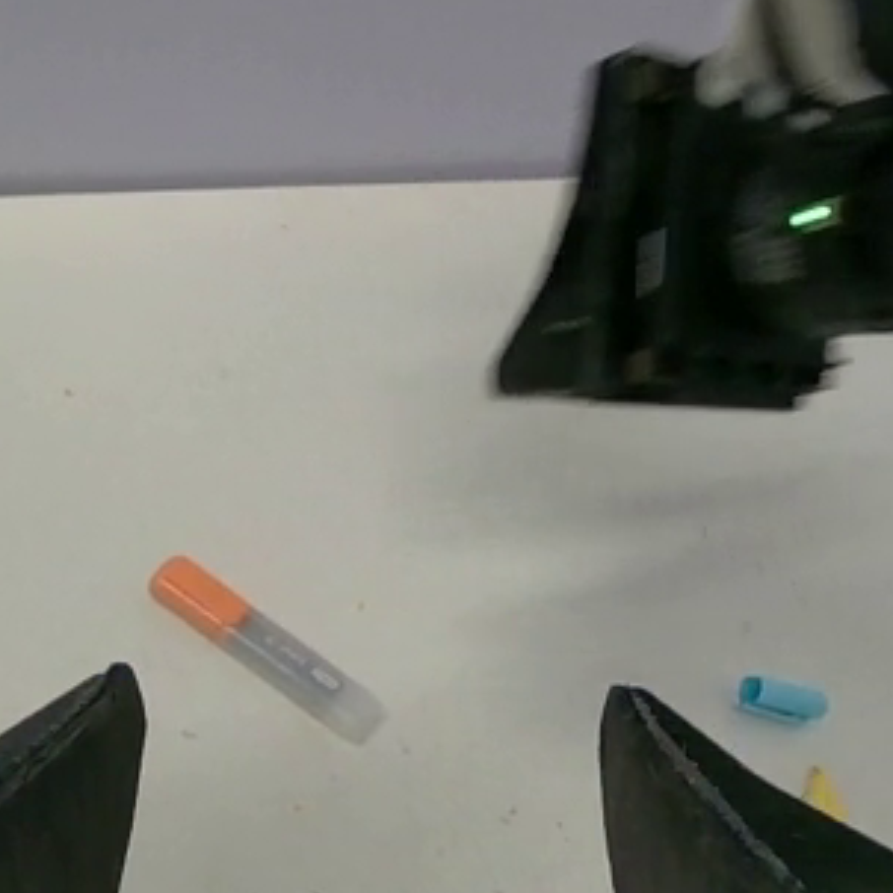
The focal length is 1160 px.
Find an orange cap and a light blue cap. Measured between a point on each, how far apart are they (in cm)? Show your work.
Orange cap: at (181, 583), depth ≈ 51.7 cm
Light blue cap: at (767, 696), depth ≈ 57.4 cm
Difference across the image ≈ 28.4 cm
Depth difference = 57.4 − 51.7 = 5.7 cm
Total distance = √(difference across the image² + depth difference²) = √(28.4² + 5.7²) = 29.0 cm
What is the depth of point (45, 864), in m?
0.11
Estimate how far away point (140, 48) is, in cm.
59.8
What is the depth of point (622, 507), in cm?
64.4
